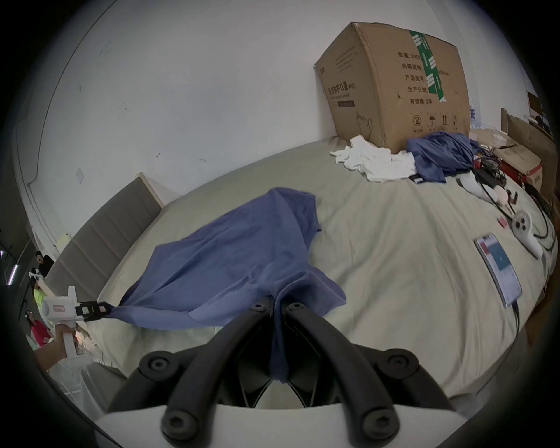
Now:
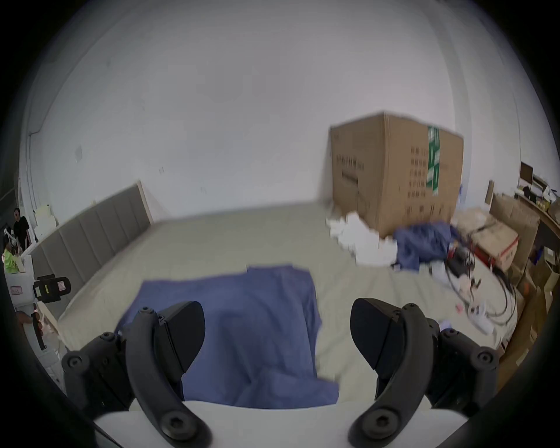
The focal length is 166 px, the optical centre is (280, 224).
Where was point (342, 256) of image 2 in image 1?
[351, 179]
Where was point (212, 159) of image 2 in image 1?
[203, 126]
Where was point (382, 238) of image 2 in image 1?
[395, 153]
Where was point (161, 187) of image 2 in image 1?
[163, 169]
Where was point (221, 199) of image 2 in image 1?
[222, 163]
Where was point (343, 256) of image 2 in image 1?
[353, 178]
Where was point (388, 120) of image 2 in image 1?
[360, 28]
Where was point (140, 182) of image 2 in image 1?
[142, 174]
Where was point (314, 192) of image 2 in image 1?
[316, 133]
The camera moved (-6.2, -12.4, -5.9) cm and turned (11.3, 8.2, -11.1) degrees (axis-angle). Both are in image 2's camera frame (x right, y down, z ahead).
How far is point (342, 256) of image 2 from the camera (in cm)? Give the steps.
Same point in image 1: (351, 179)
Lens distortion: too large to triangulate
Depth by eye ≈ 56.8 cm
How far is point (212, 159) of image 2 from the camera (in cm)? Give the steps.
Same point in image 1: (203, 126)
Lens distortion: too large to triangulate
Depth by eye ≈ 101.7 cm
